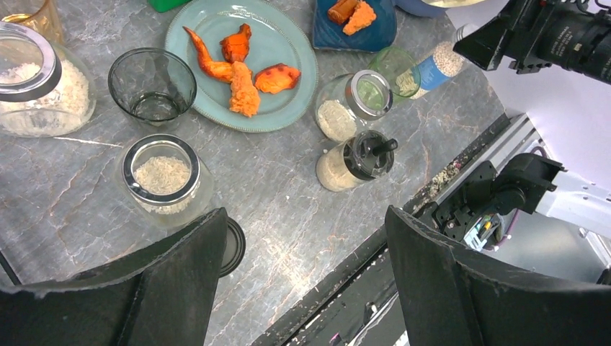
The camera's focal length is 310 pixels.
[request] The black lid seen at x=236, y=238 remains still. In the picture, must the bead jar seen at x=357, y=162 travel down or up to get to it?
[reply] down
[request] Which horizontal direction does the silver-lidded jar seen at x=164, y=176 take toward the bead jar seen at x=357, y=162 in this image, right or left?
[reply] right
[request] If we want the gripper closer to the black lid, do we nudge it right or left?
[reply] left
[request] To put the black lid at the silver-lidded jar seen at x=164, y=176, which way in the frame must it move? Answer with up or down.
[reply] up
